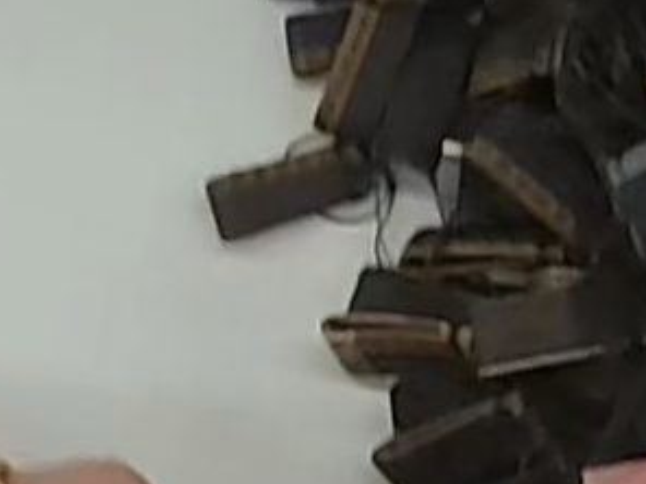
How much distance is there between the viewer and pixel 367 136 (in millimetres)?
200

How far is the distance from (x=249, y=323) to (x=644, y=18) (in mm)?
72

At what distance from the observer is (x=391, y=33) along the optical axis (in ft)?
0.649

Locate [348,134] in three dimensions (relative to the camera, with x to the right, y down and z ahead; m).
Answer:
(0.004, -0.016, 0.199)

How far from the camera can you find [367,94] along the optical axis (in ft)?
0.652

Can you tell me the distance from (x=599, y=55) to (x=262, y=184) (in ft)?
0.174

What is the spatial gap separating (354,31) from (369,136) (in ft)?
0.051

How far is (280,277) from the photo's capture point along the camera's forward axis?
20.1 centimetres

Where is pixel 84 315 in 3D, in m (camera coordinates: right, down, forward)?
(-0.038, 0.011, 0.217)

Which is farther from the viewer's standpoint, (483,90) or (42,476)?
(483,90)

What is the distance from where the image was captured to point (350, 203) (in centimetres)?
20.3

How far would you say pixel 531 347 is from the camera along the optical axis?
0.568 ft

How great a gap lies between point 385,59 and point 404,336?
4.3 centimetres

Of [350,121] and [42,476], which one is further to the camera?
[350,121]

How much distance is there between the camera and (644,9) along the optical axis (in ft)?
0.602

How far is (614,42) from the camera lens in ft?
0.595

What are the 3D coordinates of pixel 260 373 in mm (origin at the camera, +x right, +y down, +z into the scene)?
(-9, 19, 199)

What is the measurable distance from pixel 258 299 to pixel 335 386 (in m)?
0.018

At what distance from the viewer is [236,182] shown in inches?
7.86
